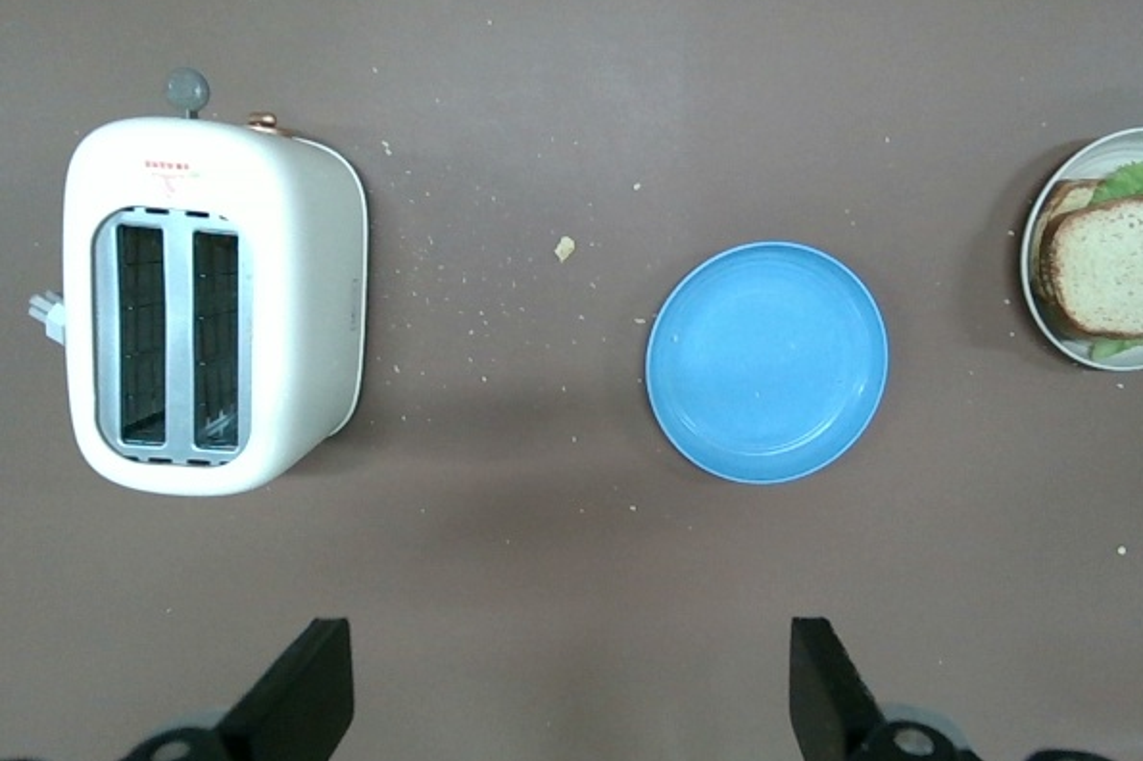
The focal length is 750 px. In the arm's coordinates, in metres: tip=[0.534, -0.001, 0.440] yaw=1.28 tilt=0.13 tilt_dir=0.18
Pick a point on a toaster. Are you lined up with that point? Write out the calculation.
Toaster: pixel (206, 319)
Where the gripper would land: (576, 319)
Offset right in the picture ≈ -0.222 m
Offset up in the picture ≈ 0.029 m
Picture right, in the arm's axes = (cos(yaw), sin(yaw)) = (cos(1.28), sin(1.28)) = (0.287, 0.958)
Picture up, in the arm's axes = (-sin(yaw), cos(yaw)) = (-0.958, 0.287)
Move = offset right * picture right + offset up * picture up = -0.222 * (0.287, 0.958) + 0.029 * (-0.958, 0.287) = (-0.091, -0.204) m
Goal = tip + move = (0.534, -0.001) + (-0.091, -0.204) = (0.443, -0.205) m
Length of the move = sqrt((-0.091)^2 + (-0.204)^2) = 0.223 m
Lined up (within 0.02 m)? 0.223 >= 0.02, so no
